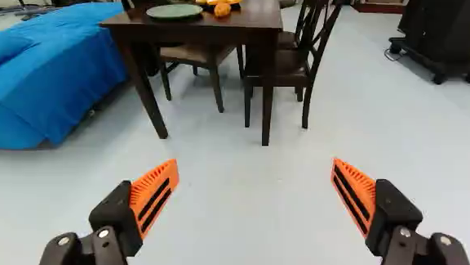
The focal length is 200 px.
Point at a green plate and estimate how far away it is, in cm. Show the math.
Location: (175, 11)
Edges: (147, 11), (201, 11)
Size in the image = 201 - 147 = 54 px
Physical size ≈ 24.8 cm
Depth = focal length × physical size / size in the image = 200 × 24.8 / 54 = 91.9 cm
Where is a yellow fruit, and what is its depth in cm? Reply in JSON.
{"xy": [223, 10], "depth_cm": 91.2}
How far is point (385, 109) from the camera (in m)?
1.562
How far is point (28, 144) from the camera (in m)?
1.073
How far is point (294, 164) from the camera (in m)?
1.153
